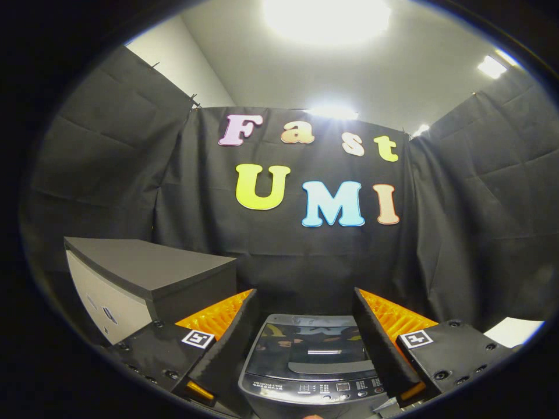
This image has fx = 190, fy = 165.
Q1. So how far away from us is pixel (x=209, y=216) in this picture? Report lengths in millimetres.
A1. 1016 millimetres.

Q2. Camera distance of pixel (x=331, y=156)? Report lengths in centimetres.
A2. 112.4 centimetres.

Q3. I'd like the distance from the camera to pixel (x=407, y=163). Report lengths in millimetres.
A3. 1151 millimetres.

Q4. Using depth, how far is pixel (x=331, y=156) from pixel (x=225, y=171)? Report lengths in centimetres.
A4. 65.7 centimetres.

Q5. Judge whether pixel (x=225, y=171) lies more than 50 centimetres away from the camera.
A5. Yes.

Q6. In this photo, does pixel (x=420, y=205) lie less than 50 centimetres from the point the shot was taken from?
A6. No.

